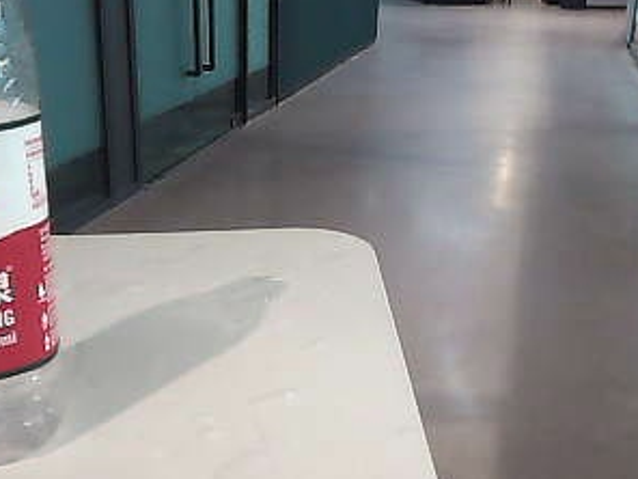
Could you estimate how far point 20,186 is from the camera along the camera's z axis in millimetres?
340

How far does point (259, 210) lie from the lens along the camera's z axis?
3617 mm

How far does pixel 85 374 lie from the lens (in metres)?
0.440

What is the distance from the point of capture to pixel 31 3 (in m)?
3.070

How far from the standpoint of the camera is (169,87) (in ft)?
13.769

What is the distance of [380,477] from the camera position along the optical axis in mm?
358

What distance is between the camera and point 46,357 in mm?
364

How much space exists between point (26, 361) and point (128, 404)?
6.7 centimetres

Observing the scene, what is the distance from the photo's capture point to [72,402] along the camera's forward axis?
0.413m

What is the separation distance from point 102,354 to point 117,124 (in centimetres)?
334.5

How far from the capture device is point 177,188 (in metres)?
3.913

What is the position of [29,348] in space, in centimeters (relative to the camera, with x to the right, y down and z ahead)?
(-10.7, 4.0, 35.4)

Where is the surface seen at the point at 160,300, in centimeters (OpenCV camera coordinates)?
(-8.7, 3.4, 53.5)

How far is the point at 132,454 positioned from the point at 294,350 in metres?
0.120

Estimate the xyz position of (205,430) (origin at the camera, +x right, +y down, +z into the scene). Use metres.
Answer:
(-0.046, 0.077, 0.392)
